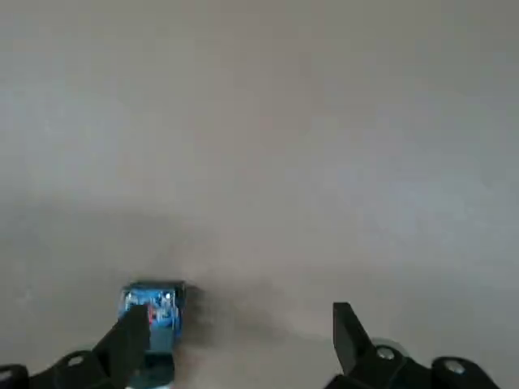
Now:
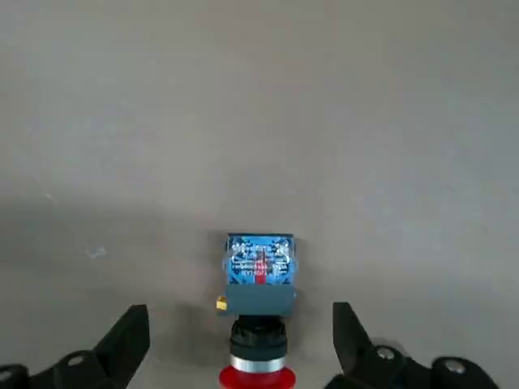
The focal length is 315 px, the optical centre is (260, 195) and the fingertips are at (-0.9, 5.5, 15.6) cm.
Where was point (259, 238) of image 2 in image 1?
[146, 291]
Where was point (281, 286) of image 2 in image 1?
[163, 330]
